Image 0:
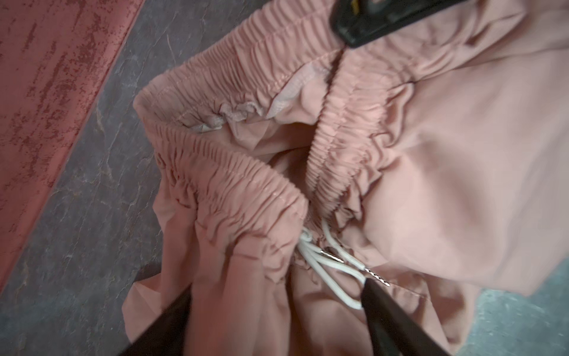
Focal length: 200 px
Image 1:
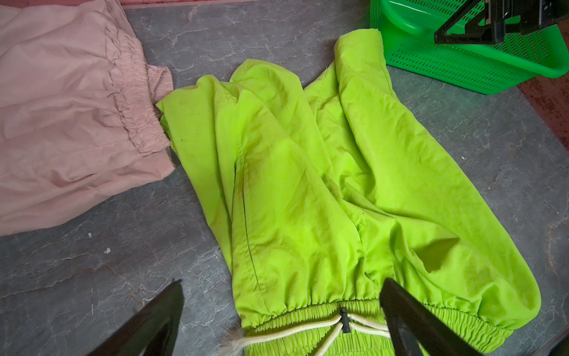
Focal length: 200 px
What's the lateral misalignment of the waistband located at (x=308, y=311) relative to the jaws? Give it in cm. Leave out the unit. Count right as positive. 3.2
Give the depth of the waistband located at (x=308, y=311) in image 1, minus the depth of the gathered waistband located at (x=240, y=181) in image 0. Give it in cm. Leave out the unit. 13.9
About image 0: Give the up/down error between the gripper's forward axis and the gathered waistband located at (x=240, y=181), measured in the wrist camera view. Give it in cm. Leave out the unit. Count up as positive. 4.5
